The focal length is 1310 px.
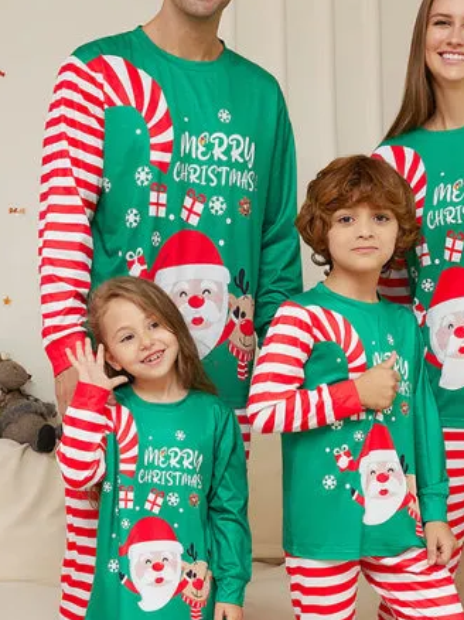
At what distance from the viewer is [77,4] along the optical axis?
3.47m

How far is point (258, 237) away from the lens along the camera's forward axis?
2.25 m

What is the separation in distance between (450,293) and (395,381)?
0.89ft

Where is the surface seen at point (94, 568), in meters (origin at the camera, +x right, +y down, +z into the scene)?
(-0.23, 0.43, 2.18)

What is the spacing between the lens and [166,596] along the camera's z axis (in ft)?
6.75

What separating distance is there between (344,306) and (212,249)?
0.79 ft

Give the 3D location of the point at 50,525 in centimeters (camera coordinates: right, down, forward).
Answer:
(-41, 48, 294)

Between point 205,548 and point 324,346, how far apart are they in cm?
38

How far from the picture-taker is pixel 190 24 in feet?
7.13

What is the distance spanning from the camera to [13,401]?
3.31m

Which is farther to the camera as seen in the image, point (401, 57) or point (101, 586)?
point (401, 57)

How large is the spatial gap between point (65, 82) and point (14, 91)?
133cm

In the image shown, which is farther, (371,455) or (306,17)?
(306,17)

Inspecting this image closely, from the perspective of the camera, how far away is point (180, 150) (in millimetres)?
2155

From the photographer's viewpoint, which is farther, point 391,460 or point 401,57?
point 401,57

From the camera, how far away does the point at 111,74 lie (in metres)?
2.14

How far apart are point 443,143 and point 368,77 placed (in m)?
1.41

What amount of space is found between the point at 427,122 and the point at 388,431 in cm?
59

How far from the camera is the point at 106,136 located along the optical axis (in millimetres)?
2140

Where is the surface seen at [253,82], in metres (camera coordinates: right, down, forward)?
(0.04, -0.39, 2.27)

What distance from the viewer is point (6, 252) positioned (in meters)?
3.43
